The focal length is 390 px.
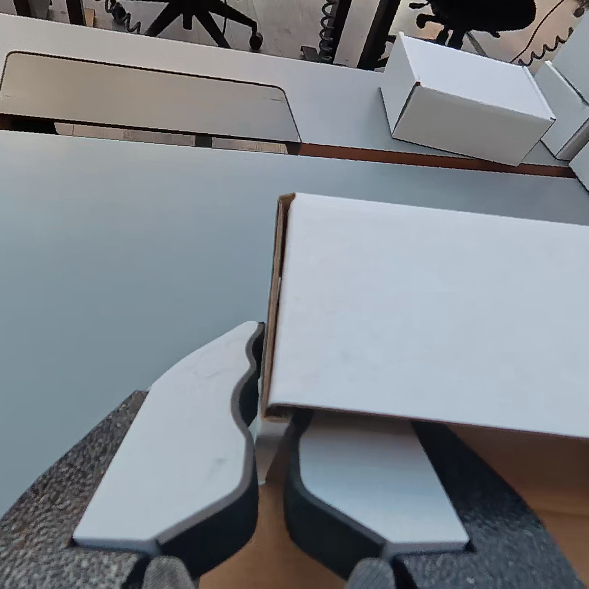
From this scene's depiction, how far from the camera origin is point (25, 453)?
177 millimetres

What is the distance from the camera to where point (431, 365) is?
2.75 inches

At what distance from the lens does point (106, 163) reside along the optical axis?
320 mm

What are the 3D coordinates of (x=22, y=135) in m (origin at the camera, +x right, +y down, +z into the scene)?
(-0.209, -0.118, 0.315)

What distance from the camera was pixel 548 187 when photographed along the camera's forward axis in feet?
1.564

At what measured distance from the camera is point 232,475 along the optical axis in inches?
2.68

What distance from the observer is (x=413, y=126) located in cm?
44.7

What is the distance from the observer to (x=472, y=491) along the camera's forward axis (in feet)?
0.222

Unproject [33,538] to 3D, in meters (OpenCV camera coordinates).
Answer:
(-0.042, 0.039, 0.055)

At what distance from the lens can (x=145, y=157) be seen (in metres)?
0.337

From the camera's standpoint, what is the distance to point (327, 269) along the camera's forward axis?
82 millimetres

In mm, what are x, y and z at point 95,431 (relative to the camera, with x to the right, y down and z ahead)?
(-42, 29, 77)
